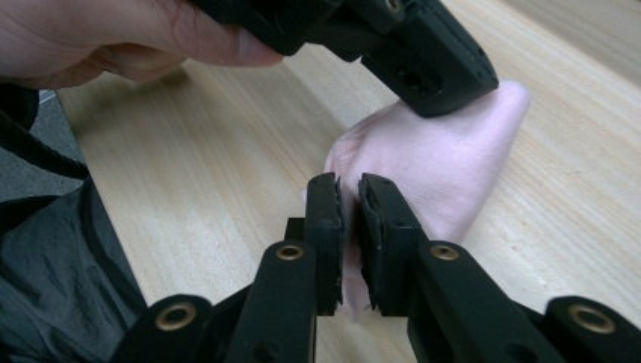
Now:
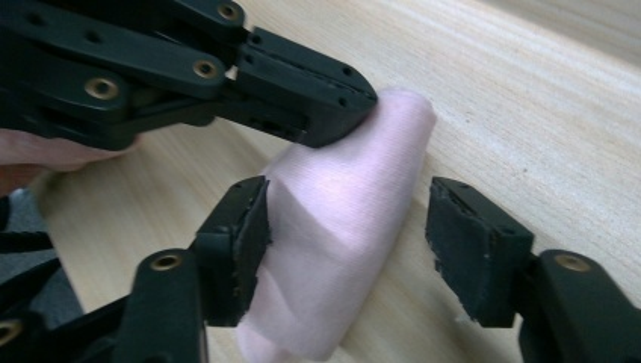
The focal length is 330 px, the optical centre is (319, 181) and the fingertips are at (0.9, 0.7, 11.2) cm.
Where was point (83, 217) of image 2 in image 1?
[127, 142]
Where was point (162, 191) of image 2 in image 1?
[222, 132]
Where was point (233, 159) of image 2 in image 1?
[302, 115]
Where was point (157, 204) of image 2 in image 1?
[216, 144]
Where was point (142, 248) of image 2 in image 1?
[195, 185]
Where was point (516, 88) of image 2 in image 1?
[574, 106]
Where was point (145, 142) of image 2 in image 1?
[201, 77]
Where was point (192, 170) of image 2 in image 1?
[258, 118]
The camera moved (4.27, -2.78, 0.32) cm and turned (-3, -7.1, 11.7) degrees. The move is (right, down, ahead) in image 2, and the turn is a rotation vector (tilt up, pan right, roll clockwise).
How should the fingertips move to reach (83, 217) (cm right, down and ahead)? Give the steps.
In image 1: (127, 142)
Lens distortion: small
With the camera's turn undone = (127, 142) rotated by (3, 7.1, -11.7) degrees = (172, 161)
Parallax in x = 172 - 83 = 89 px
Pixels from centre = 172 - 319 = -147 px
Depth = (focal length × move right - pixels from centre × move ahead) / parallax = (330 × 4.27 - (-147) × 0.32) / 89 = (1409.1 - (-47.04)) / 89 = 1456.14 / 89 = 16.4 cm
Right of the camera ≈ -11.9 cm
Down from the camera ≈ 1.8 cm
Offset = (right, down, depth) - fingertips = (-11.9, 1.8, 16.4) - (0.9, 0.7, 11.2) = (-12.8, 1.1, 5.2) cm
Between the fingers? no
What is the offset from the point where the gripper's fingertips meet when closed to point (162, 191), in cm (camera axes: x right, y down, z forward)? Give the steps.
In image 1: (222, 132)
Lens distortion: small
With the camera's turn undone = (222, 132) rotated by (3, 7.1, -11.7) degrees = (255, 132)
Parallax in x = 255 - 162 = 93 px
Pixels from centre = 255 - 319 = -64 px
Depth = (focal length × move right - pixels from centre × move ahead) / parallax = (330 × 4.27 - (-64) × 0.32) / 93 = (1409.1 - (-20.48)) / 93 = 1429.58 / 93 = 15.4 cm
Right of the camera = (x - centre x) × depth / focal length = (162 - 319) × 15.4 / 330 = -7.3 cm
Down from the camera = (y - centre y) × depth / focal length = (191 - 181) × 15.4 / 330 = 0.5 cm
Offset = (right, down, depth) - fingertips = (-7.3, 0.5, 15.4) - (0.9, 0.7, 11.2) = (-8.2, -0.2, 4.2) cm
Between the fingers? no
